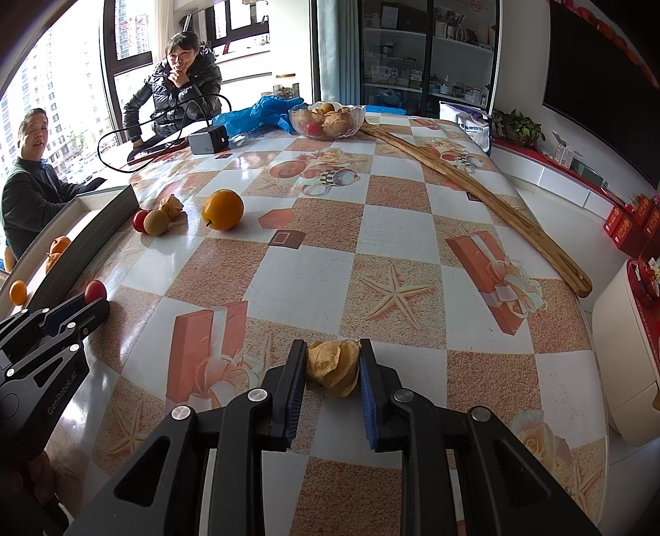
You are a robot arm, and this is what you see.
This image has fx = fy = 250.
Between pixel (437, 319) and pixel (209, 243), the one closer to the camera is pixel (437, 319).
Pixel (434, 232) sits deeper in the scene than pixel (243, 351), by 0.06 meters.
Of pixel (201, 112) and pixel (223, 175), the one farther from the camera is pixel (201, 112).
Pixel (201, 112) lies at a distance from pixel (243, 351) of about 1.43 meters.
